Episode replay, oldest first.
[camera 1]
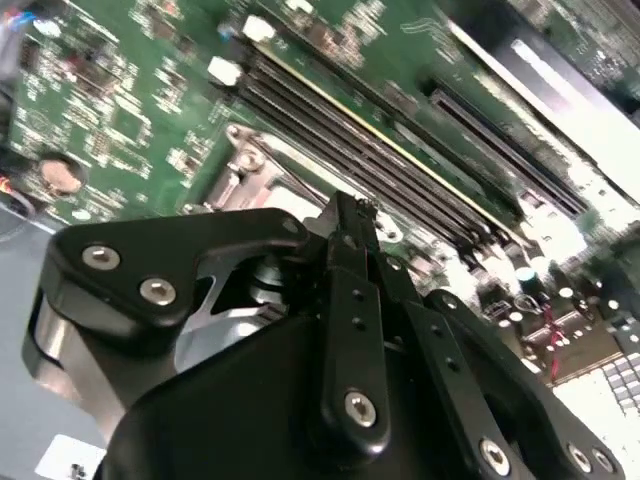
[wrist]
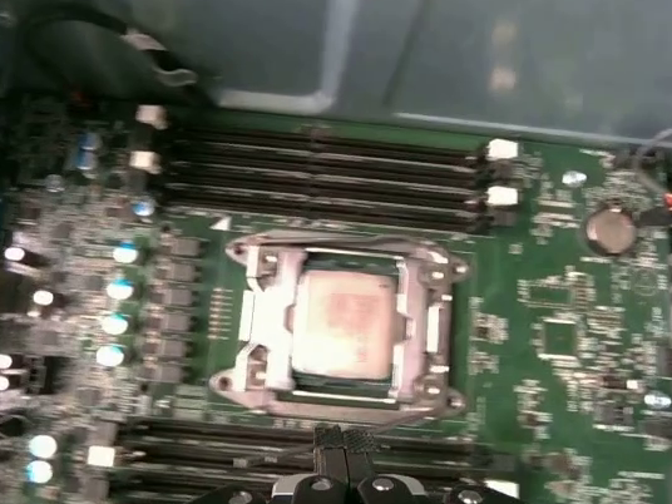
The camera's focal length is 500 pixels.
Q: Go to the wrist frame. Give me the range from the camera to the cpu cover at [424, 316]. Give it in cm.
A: 20.5 cm
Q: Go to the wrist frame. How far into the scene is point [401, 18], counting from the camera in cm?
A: 15.7 cm
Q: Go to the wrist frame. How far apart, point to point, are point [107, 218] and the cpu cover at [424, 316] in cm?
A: 14.0 cm
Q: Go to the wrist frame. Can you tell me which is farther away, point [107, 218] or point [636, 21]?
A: point [107, 218]
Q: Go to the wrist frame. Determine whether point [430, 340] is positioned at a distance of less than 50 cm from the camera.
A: yep
